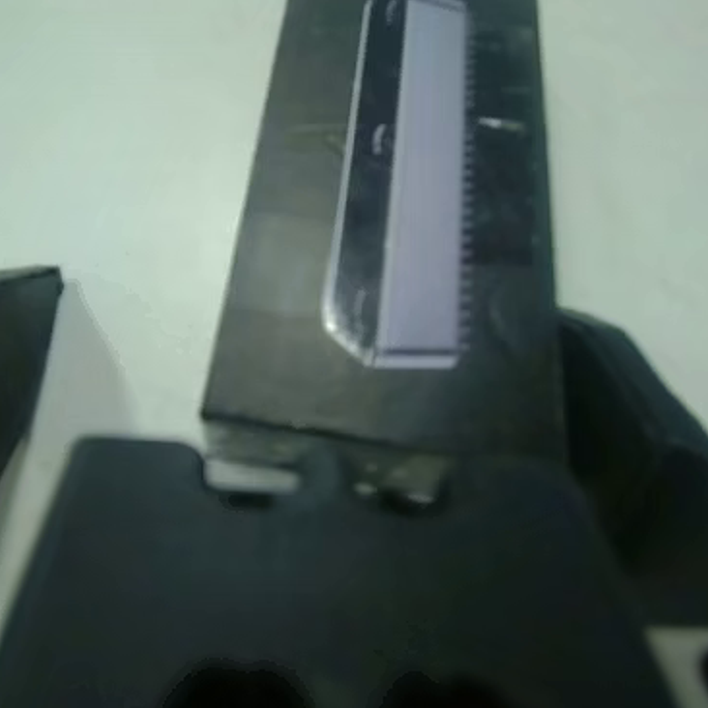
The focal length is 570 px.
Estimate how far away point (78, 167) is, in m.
0.139
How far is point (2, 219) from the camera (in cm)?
13.3
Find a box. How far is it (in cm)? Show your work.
Position in the image: (385, 331)
Endpoints: (246, 199), (551, 248)
Apparent size = sqrt((551 - 246)^2 + (248 - 199)^2) = 309 px
Real size ≈ 5.4 cm
Distance = focal length * real size / apparent size = 570 * 5.4 / 309 = 10.0 cm
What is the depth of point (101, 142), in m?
0.142
